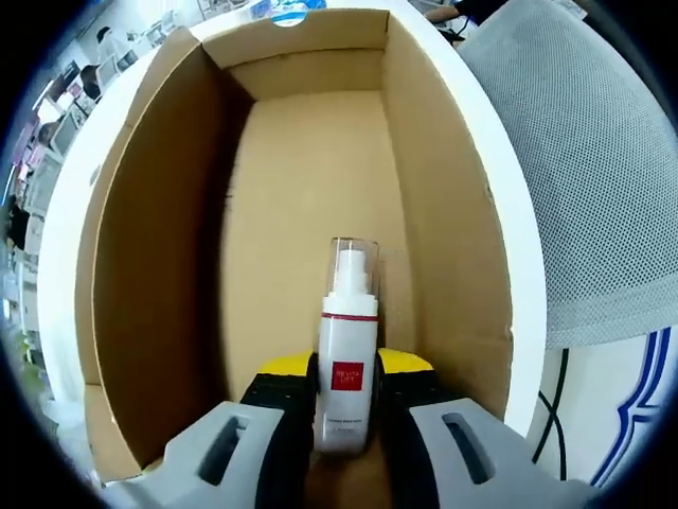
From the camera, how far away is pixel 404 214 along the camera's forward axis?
0.479ft

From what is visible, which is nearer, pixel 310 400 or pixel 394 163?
pixel 310 400

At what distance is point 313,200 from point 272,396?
120 millimetres

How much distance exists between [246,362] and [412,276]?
12.2 cm

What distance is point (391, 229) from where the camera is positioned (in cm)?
14.5

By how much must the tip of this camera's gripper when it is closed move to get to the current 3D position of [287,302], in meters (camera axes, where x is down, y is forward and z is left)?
(-0.019, 0.009, 0.034)

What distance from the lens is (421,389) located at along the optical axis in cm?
6.7

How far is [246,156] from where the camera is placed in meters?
0.157

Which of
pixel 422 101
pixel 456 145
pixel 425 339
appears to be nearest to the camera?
pixel 456 145

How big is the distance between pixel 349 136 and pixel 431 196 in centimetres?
9.9

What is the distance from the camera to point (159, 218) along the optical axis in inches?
3.74

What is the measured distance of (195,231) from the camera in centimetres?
13.0

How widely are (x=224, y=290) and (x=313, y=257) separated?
0.066m

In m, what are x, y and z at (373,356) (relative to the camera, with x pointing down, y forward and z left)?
(0.051, 0.101, -0.013)

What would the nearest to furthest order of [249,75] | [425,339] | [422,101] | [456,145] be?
1. [456,145]
2. [422,101]
3. [425,339]
4. [249,75]

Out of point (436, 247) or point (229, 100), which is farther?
point (229, 100)

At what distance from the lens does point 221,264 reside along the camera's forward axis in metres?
0.137

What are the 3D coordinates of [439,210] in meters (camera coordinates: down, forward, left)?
(-0.018, 0.091, -0.041)

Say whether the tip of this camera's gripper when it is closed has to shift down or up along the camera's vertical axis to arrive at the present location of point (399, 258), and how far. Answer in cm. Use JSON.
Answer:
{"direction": "up", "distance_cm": 4.6}

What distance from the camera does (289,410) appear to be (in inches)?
2.24

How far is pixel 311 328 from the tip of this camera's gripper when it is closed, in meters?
0.020

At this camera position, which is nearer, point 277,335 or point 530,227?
point 277,335

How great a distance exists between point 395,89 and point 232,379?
0.230 m

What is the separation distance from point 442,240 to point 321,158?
0.359 feet

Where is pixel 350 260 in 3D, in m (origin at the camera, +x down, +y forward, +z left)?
(0.004, 0.115, -0.002)

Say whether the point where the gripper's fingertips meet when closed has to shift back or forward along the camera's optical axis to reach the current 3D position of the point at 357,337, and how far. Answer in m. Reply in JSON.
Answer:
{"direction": "back", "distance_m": 0.023}

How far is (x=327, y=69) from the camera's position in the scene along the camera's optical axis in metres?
0.147
